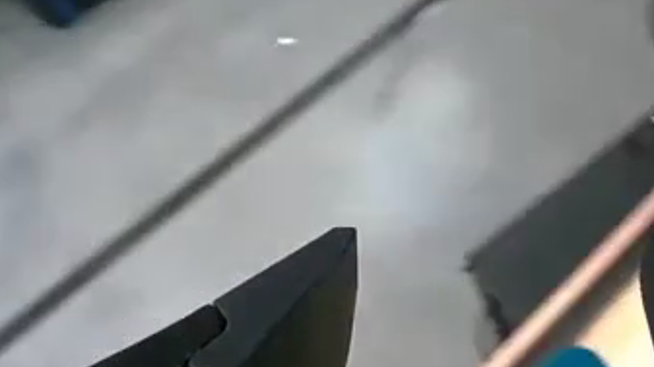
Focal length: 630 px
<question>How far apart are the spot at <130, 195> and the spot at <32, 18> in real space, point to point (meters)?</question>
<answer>About 1.139 meters, straight-line.</answer>
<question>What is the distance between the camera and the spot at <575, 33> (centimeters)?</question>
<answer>Estimated at 175.9 centimeters.</answer>
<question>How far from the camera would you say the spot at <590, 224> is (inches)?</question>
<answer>Around 35.9 inches.</answer>
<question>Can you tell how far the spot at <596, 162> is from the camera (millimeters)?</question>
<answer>Depth: 968 millimeters.</answer>
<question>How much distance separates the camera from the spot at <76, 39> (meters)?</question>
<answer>2.495 meters from the camera.</answer>
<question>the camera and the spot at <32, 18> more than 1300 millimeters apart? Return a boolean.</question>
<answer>true</answer>
